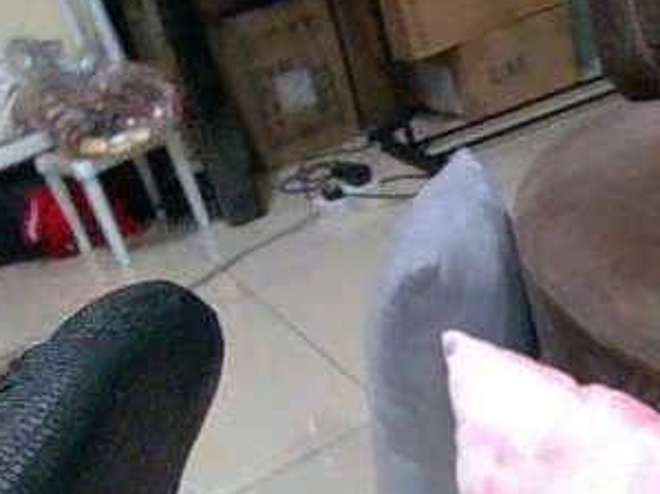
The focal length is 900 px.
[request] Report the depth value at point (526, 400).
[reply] 51.5cm
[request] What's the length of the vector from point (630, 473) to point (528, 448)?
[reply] 7.2cm
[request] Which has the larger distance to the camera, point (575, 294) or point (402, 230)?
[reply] point (402, 230)
